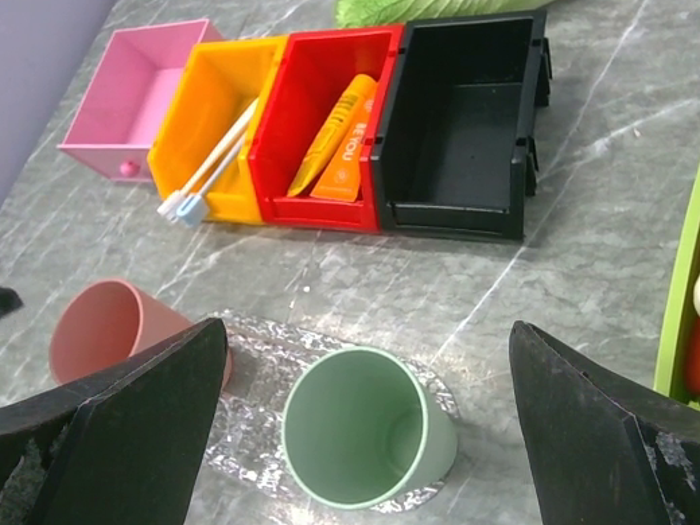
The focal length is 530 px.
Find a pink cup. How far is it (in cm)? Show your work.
Location: (112, 321)
Opposite edges: (49, 352), (154, 298)
Span in the image = √((154 − 49)² + (352 − 298)²) = 118 px
Actual span ≈ 8.9 cm
Distance = focal length × actual span / span in the image = 530 × 8.9 / 118 = 40.0 cm
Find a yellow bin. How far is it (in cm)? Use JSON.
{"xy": [229, 74], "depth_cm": 57.7}
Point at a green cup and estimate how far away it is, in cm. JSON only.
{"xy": [366, 435], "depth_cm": 38.1}
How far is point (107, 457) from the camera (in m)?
0.087
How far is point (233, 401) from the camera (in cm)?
47.4
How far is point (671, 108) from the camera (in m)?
0.431
